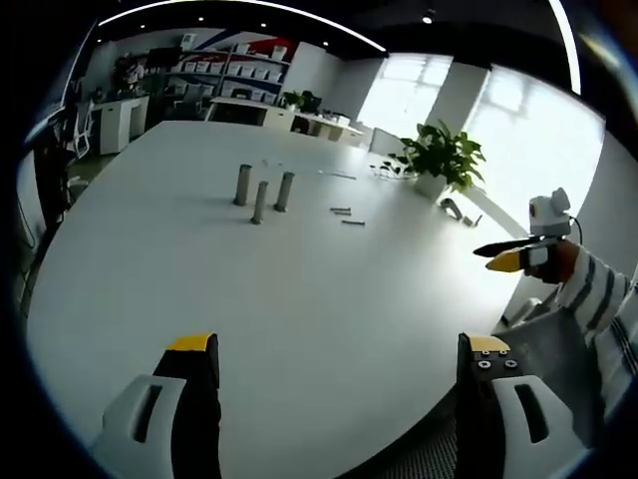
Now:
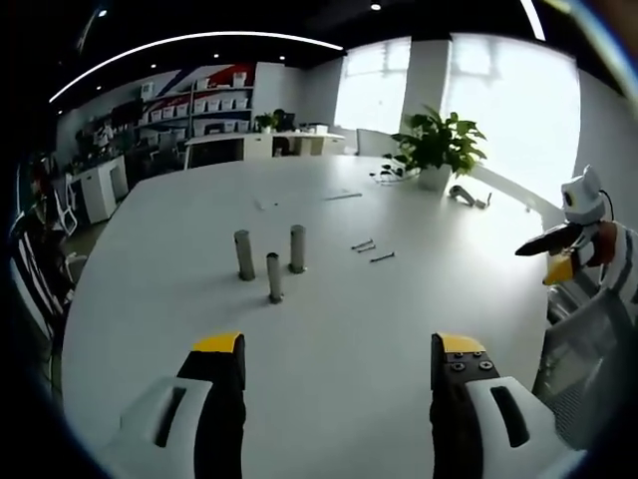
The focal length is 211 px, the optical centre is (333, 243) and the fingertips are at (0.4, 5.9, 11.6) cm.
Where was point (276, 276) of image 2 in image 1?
[262, 200]
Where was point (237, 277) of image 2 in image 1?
[231, 202]
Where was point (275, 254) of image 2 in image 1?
[266, 183]
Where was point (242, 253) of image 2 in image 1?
[241, 182]
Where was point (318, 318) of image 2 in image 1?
[284, 243]
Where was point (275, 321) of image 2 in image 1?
[249, 236]
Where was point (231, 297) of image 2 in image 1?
[220, 215]
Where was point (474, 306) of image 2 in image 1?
[427, 297]
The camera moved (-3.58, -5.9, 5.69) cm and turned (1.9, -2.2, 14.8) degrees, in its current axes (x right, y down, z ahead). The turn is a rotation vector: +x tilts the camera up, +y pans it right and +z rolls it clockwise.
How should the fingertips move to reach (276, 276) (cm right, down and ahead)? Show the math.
Match in image 1: (262, 200)
Lens distortion: small
With the camera's turn undone = (262, 200) rotated by (-1.9, 2.2, -14.8) degrees = (264, 226)
Shift in y = 226 - 276 = -50 px
Pixels from centre = 226 - 243 = -17 px
Depth = (focal length * move down - pixels from centre * move ahead) / shift = (211 * (-5.9) - (-17) * 5.69) / (-50) = (-1244.9 - (-96.73)) / (-50) = -1148.17 / (-50) = 23.0 cm
Right of the camera ~ -6.5 cm
Down from the camera ~ 3.7 cm
Offset = (right, down, depth) - fingertips = (-6.5, 3.7, 23.0) - (0.4, 5.9, 11.6) = (-6.9, -2.2, 11.4) cm
Between the fingers? no
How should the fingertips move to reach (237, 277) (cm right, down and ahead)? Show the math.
Match in image 1: (231, 202)
Lens distortion: too large to triangulate
Depth ~ 26.2 cm
Right of the camera ~ -13.0 cm
Down from the camera ~ 4.7 cm
Offset = (right, down, depth) - fingertips = (-13.0, 4.7, 26.2) - (0.4, 5.9, 11.6) = (-13.4, -1.2, 14.6) cm
Between the fingers? no
